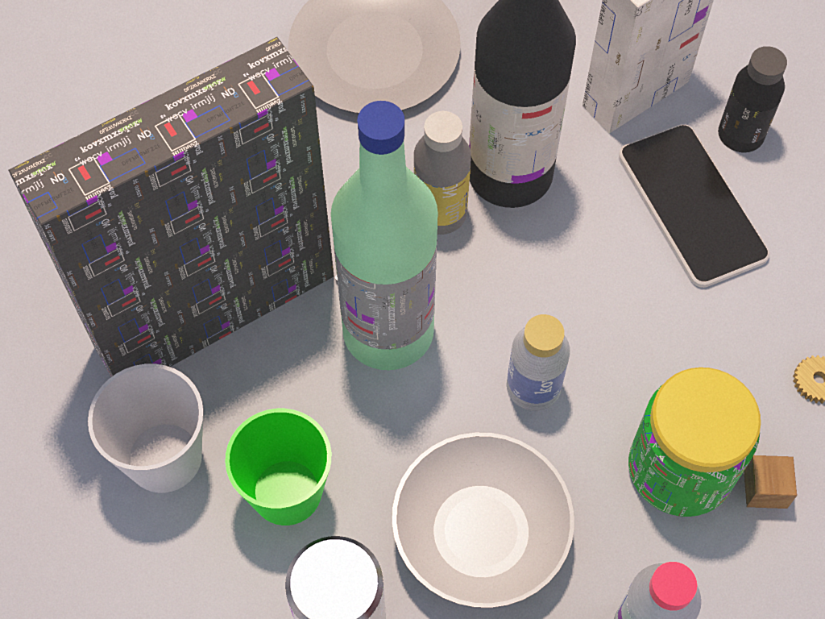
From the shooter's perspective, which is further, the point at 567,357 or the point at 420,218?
the point at 567,357

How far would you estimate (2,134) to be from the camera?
1220mm

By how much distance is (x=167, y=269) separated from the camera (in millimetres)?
993

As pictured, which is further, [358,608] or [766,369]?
[766,369]

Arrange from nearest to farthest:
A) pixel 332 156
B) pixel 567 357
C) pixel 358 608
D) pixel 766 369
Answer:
pixel 358 608, pixel 567 357, pixel 766 369, pixel 332 156

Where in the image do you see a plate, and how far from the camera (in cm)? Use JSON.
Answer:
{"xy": [375, 50], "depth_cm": 125.7}

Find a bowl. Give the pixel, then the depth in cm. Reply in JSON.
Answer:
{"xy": [482, 520], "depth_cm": 105.4}

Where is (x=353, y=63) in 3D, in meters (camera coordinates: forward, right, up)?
(1.251, -0.054, 0.226)

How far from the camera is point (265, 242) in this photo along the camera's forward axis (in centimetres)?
104.2

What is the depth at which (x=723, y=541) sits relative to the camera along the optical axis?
41.36 inches

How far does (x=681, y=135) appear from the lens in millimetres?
1210

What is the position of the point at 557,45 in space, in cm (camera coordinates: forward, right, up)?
(101.0, 10.7, 19.6)

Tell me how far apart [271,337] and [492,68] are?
11.40 inches

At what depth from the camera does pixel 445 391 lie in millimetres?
1107

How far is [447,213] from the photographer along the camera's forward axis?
1.14 meters

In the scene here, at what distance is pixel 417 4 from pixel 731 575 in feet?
1.94

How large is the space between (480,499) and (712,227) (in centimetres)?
31.7

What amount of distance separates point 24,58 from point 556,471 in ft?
2.06

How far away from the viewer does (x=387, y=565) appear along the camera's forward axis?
1042mm
